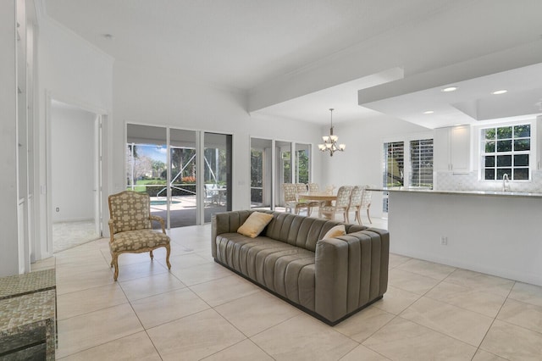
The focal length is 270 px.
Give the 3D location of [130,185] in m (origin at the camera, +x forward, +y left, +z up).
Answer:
(5.53, 2.87, -0.10)

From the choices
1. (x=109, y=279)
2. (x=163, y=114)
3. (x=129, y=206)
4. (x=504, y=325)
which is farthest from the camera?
(x=163, y=114)

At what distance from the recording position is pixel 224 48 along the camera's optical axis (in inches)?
183

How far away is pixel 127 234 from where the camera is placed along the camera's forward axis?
3.44 metres

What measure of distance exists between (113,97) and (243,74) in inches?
104

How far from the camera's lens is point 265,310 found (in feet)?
8.13

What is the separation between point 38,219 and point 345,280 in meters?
4.25

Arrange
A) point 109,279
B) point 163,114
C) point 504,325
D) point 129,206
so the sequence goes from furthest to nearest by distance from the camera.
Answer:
point 163,114, point 129,206, point 109,279, point 504,325

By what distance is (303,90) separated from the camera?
5.56m

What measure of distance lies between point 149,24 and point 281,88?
2970mm

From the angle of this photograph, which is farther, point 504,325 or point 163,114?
point 163,114

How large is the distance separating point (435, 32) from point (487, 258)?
304 centimetres

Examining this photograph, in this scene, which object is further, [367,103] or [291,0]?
[367,103]

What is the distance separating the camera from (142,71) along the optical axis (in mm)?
5535

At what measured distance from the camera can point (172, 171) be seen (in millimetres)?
6051

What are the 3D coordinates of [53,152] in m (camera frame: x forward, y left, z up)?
(6.77, 5.46, 0.71)

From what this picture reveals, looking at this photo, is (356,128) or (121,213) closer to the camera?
(121,213)

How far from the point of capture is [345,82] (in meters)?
4.76

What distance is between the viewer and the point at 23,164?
262 centimetres

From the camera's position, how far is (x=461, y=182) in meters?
5.92

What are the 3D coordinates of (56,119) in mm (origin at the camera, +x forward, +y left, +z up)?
(6723, 5355, 1531)

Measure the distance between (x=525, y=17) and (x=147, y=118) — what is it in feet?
20.1

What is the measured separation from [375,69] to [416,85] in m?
0.91
